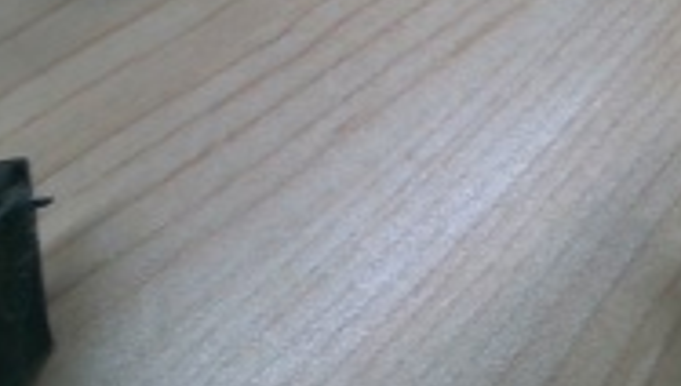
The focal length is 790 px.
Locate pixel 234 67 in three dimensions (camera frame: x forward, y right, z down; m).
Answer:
(0.115, -0.016, -0.018)

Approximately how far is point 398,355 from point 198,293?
0.086 ft

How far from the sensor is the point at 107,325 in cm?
9.8

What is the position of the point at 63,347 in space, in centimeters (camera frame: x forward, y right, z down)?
(9.6, -3.4, 1.9)

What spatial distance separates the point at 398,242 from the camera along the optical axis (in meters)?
0.104

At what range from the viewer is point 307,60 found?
0.116m

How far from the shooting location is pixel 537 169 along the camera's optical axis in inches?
4.32

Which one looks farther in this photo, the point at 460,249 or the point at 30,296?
the point at 460,249

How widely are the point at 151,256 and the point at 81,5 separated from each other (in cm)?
4.4

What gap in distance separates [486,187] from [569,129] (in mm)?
16

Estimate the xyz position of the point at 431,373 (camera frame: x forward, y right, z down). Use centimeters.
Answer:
(9.7, 1.1, 2.2)

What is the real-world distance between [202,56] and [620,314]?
0.221 ft

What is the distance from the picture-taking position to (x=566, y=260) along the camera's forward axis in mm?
104

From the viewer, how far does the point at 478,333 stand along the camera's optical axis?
0.100 m

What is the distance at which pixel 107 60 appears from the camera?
0.115m

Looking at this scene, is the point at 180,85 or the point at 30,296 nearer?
the point at 30,296

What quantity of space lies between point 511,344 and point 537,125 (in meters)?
0.032

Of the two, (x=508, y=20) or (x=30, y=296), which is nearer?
(x=30, y=296)

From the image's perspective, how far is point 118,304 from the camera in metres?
0.099

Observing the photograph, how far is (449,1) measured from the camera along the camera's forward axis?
12.1cm
